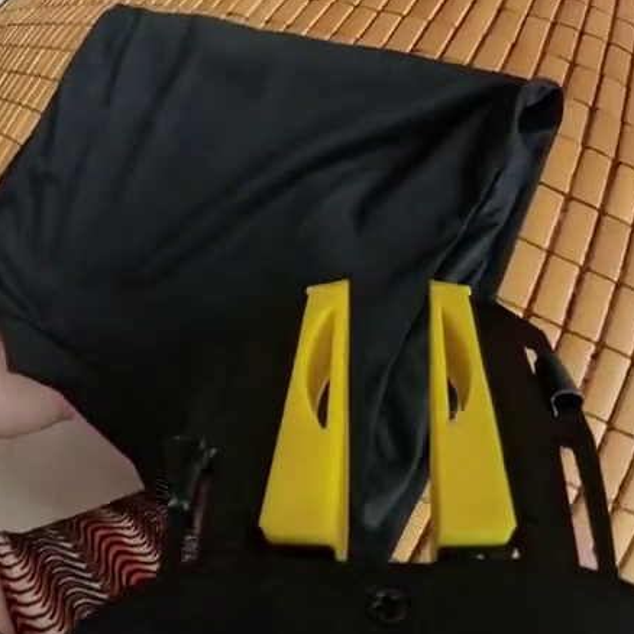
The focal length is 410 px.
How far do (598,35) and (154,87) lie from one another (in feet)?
1.17

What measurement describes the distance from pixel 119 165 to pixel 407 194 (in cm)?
22.0

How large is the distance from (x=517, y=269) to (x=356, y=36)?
0.711 ft

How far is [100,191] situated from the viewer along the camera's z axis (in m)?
0.29

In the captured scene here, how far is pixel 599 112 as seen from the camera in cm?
20.5

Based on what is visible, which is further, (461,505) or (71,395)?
(71,395)

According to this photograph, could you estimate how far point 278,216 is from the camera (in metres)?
0.24

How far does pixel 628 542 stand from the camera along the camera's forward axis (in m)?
0.16

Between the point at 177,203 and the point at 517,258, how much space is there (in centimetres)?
21.7

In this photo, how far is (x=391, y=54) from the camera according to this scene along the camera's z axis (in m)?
0.23

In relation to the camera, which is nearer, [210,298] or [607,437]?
[607,437]

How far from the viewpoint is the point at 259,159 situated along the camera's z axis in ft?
0.81

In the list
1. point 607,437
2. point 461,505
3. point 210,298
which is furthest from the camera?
point 210,298

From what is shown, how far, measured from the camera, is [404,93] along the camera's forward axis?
225 millimetres

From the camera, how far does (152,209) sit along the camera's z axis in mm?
266

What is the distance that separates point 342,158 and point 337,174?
0.036ft

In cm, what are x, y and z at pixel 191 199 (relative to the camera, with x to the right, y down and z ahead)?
(-8.4, -7.5, 25.7)

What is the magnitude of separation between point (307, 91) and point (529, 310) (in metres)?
0.20

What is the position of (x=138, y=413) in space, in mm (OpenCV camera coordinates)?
(-116, 61, 249)

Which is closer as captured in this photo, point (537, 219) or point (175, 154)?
point (537, 219)

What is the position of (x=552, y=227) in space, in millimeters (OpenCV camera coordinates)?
(134, -51, 204)

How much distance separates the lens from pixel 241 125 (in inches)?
10.10

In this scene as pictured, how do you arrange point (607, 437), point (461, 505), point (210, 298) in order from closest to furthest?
point (461, 505) < point (607, 437) < point (210, 298)
